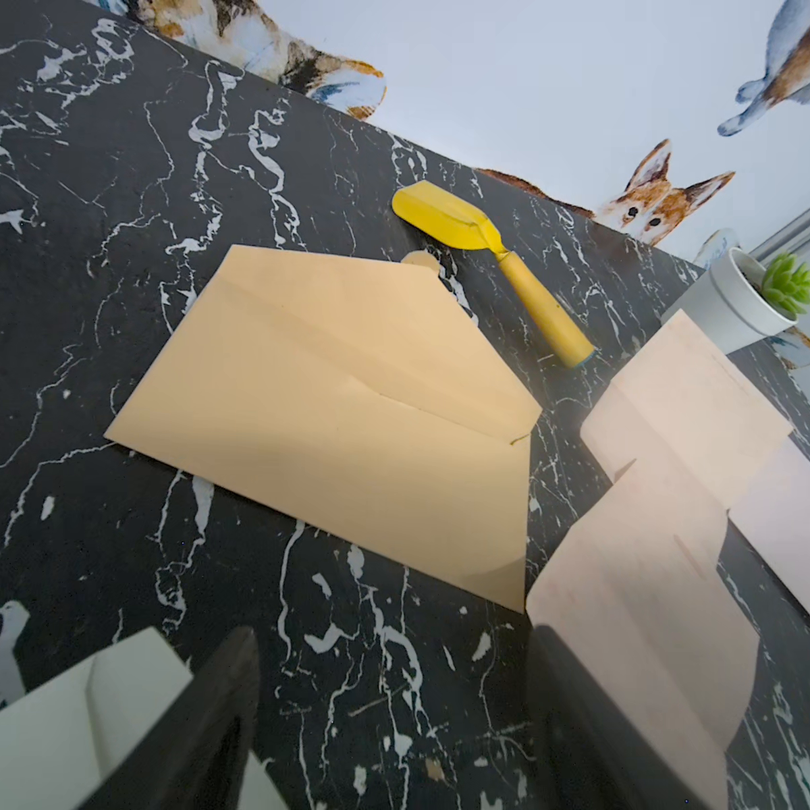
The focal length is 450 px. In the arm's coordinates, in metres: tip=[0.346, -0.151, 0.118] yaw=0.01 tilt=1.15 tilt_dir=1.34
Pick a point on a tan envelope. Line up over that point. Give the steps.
Tan envelope: at (337, 420)
Spot straight below the gripper: (262, 693)
Error right in the picture: about 0.019 m
Error up in the picture: about 0.119 m
Picture right, in the arm's axes = (cos(yaw), sin(yaw)) = (cos(0.01), sin(0.01)) = (1.000, 0.010)
Picture up, in the arm's axes = (-sin(yaw), cos(yaw)) = (-0.010, 1.000)
Move = error right * picture right + error up * picture up = 0.019 * (1.000, 0.010) + 0.119 * (-0.010, 1.000) = (0.018, 0.119) m
New position = tip + move = (0.346, -0.151) + (0.018, 0.119) = (0.364, -0.032) m
Distance to move = sqrt(0.018^2 + 0.119^2) = 0.120 m
Lined up before the move (within 0.02 m)? 0.120 >= 0.02, so no
